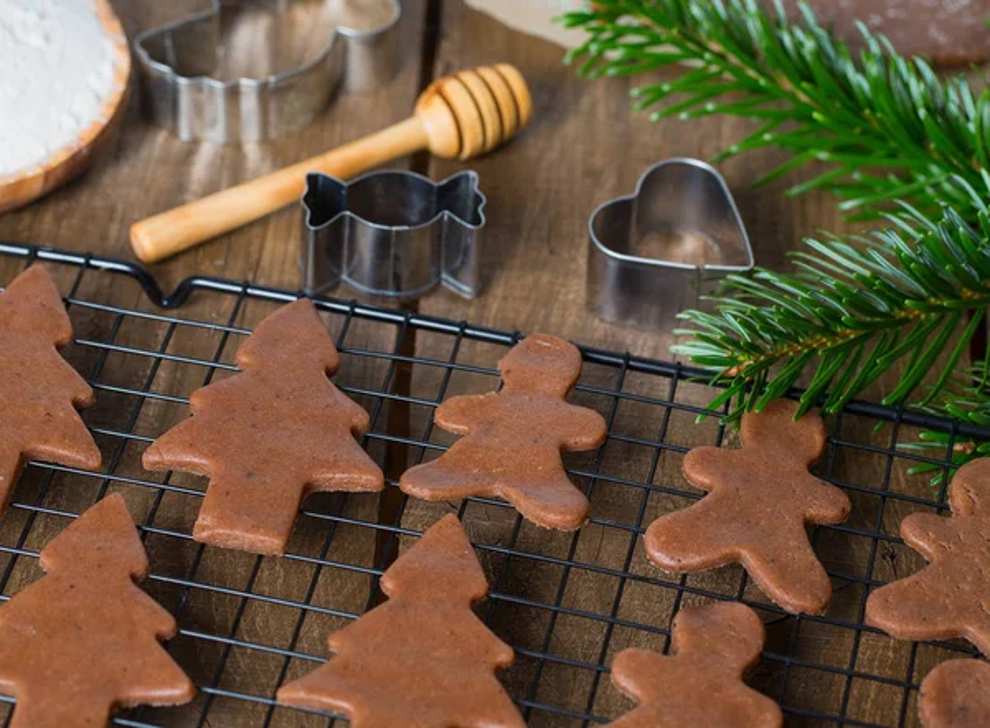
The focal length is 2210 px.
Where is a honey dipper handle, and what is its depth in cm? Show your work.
Position in the image: (266, 193)
Endpoints: (134, 246), (424, 131)
Size in pixels = √((424 - 134)² + (246 - 131)²) = 312 px
True size ≈ 11.1 cm
Depth = focal length × true size / size in pixels = 2210 × 11.1 / 312 = 78.6 cm
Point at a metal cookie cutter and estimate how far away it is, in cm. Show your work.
Position in the image: (393, 233)
Endpoints: (309, 233), (477, 233)
Size in pixels = 477 - 309 = 168 px
True size ≈ 5.9 cm
Depth = focal length × true size / size in pixels = 2210 × 5.9 / 168 = 77.6 cm
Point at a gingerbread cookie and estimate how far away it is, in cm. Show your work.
Position in the image: (269, 434)
Endpoints: (216, 543), (322, 322)
Size in pixels = √((322 - 216)² + (543 - 322)²) = 245 px
True size ≈ 7.5 cm
Depth = focal length × true size / size in pixels = 2210 × 7.5 / 245 = 67.7 cm
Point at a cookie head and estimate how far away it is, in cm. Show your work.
Position in the image: (542, 365)
Endpoints: (499, 365), (579, 365)
Size in pixels = 579 - 499 = 80 px
True size ≈ 2.6 cm
Depth = focal length × true size / size in pixels = 2210 × 2.6 / 80 = 71.8 cm
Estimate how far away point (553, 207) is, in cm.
82.0
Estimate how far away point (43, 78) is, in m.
0.78
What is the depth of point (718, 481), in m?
0.68
